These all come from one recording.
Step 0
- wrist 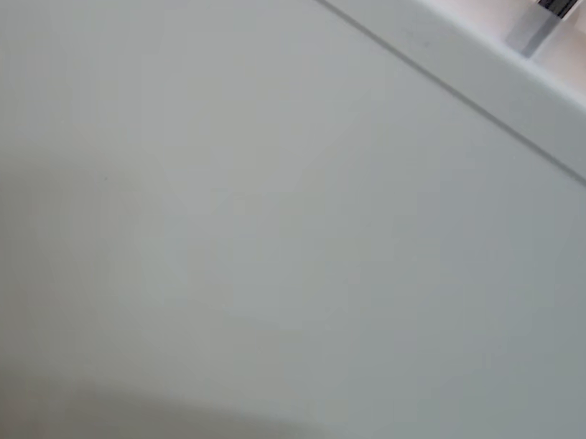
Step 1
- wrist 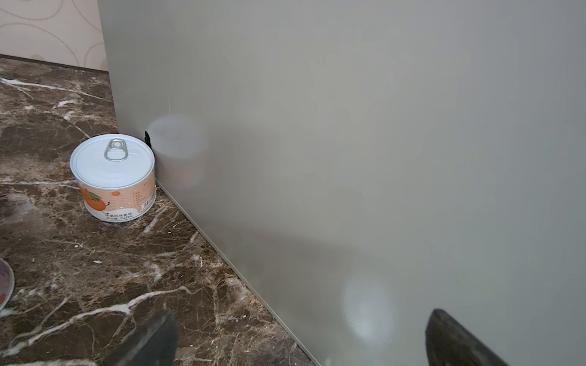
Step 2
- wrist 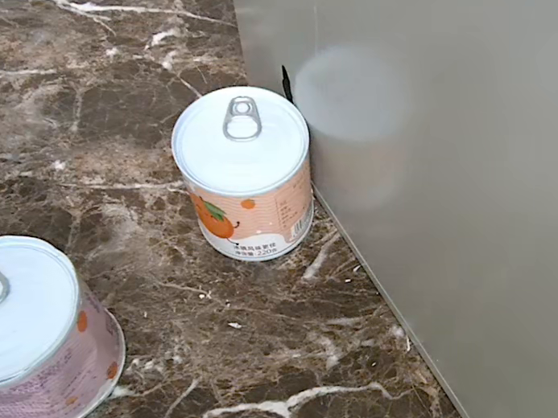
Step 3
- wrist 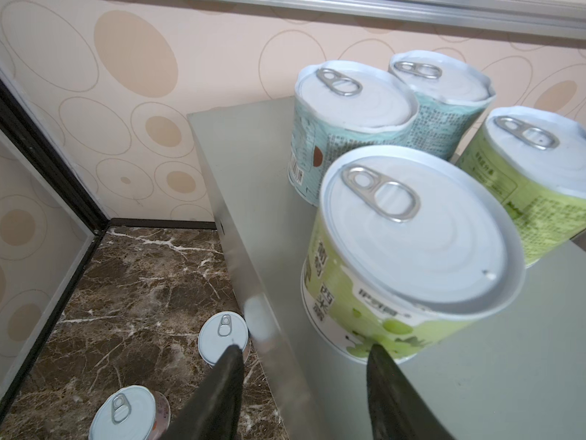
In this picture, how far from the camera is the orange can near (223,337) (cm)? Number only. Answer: 39
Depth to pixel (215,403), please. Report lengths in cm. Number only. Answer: 7
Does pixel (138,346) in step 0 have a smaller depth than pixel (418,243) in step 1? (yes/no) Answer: No.
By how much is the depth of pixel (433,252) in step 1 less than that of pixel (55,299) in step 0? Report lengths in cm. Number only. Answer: 4
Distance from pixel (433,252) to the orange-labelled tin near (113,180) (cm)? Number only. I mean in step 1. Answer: 30
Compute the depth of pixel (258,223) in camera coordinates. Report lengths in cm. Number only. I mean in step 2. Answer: 33
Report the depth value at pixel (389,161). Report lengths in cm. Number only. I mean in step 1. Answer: 14
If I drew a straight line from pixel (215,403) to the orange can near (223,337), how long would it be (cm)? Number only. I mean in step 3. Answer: 36
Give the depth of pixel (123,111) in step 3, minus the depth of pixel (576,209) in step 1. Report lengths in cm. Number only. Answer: 32
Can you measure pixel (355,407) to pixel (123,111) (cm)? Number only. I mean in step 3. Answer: 51
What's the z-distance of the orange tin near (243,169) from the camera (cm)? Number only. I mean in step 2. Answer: 32
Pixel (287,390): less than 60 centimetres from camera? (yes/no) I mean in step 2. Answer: Yes.
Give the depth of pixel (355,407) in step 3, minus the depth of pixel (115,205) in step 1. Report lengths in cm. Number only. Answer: -18
